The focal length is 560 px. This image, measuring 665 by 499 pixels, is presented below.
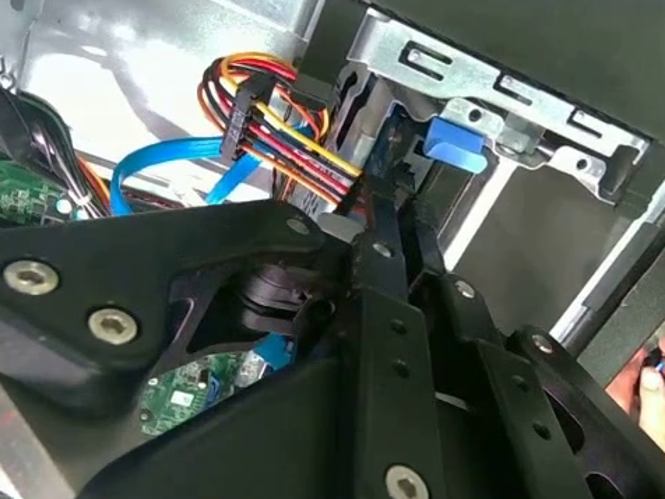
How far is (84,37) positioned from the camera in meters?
0.27

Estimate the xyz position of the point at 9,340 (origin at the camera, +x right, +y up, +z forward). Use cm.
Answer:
(-3.7, -1.0, 6.4)

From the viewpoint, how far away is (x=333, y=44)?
0.400 feet

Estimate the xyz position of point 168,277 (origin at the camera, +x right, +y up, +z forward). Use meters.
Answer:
(-0.024, -0.004, 0.082)

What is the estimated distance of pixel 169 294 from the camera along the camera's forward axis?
8.1cm

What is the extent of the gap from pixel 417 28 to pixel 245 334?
75mm

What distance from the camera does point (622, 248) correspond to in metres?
0.16

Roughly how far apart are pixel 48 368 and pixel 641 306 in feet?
0.52

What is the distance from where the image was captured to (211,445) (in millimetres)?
65

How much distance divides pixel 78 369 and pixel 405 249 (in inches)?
3.81

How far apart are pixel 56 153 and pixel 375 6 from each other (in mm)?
162

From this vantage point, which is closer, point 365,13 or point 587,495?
point 587,495

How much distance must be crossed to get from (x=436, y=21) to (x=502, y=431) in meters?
0.08

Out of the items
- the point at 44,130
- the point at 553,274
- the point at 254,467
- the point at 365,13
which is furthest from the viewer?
the point at 44,130

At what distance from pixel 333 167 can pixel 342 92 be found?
0.06 meters

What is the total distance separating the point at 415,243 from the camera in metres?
0.14

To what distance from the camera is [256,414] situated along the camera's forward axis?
2.85 inches

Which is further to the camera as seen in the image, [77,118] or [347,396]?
[77,118]

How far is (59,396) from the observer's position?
0.07 m

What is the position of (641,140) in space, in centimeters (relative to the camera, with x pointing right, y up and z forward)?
(8.1, 2.8, 14.1)

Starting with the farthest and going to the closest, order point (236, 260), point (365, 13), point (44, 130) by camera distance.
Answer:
point (44, 130) → point (365, 13) → point (236, 260)

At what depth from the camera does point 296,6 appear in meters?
0.12

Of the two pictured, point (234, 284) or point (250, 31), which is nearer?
point (234, 284)
